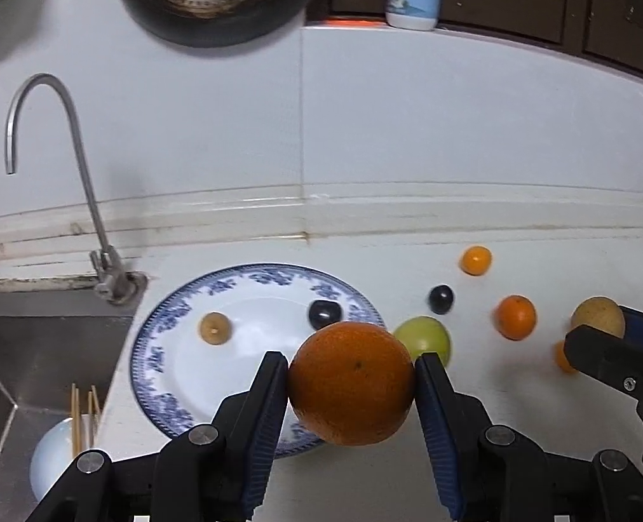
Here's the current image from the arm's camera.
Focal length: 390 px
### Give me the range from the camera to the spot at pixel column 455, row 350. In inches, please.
12.6

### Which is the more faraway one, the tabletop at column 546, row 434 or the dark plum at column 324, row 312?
dark plum

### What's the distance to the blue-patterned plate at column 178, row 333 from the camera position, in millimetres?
333

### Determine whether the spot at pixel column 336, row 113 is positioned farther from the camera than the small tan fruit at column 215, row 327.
yes

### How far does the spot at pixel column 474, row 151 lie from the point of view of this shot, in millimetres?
446

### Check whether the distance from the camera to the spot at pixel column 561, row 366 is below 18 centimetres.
no

